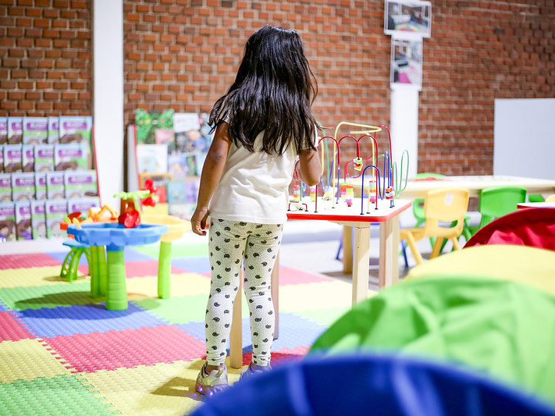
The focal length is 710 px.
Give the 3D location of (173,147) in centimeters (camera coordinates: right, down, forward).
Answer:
(-98, -57, 674)

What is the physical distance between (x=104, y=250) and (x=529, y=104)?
15.4 ft

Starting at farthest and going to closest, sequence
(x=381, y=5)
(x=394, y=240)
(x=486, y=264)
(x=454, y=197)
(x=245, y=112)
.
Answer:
(x=381, y=5)
(x=454, y=197)
(x=394, y=240)
(x=245, y=112)
(x=486, y=264)

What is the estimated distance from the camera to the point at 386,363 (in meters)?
0.87

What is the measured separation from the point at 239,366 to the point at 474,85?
627cm

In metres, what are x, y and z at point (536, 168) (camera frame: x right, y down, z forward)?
(2.60, -0.40, 7.20)

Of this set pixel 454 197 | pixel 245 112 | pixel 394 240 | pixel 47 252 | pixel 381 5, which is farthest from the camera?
pixel 381 5

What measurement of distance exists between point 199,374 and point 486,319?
1.91m

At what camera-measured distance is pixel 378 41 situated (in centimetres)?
780

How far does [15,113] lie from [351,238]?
316cm

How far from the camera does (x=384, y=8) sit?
7.78 meters

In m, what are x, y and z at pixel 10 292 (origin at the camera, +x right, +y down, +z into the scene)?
(-1.71, 0.54, 4.56)

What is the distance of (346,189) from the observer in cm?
365

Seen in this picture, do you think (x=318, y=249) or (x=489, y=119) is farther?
(x=489, y=119)

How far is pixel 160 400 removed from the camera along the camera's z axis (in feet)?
8.86

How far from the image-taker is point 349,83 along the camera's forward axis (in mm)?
7722

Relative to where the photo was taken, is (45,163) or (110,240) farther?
(45,163)

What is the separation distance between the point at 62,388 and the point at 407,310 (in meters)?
2.14

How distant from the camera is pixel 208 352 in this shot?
2695mm

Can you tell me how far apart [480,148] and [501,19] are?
60.9 inches

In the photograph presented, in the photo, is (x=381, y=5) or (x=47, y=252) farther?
(x=381, y=5)

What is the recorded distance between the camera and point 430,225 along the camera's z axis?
502 cm

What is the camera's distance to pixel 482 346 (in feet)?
3.16
